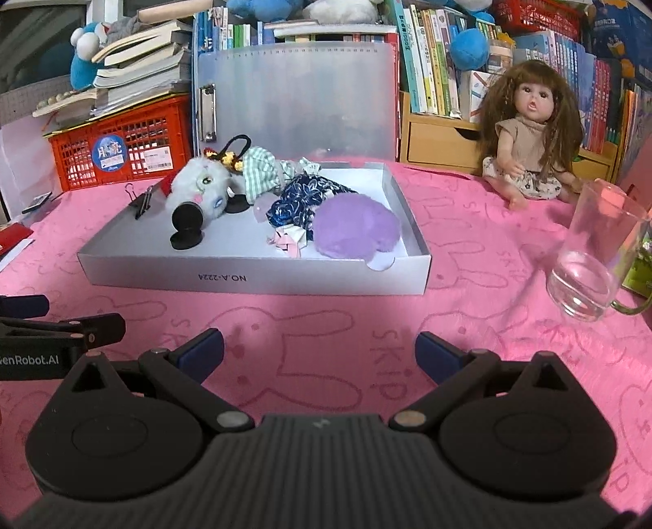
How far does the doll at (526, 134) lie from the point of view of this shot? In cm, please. 35.4
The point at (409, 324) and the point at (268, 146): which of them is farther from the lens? point at (268, 146)
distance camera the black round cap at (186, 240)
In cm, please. 27.2
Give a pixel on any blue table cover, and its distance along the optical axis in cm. not visible
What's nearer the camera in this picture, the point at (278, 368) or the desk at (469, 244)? point at (278, 368)
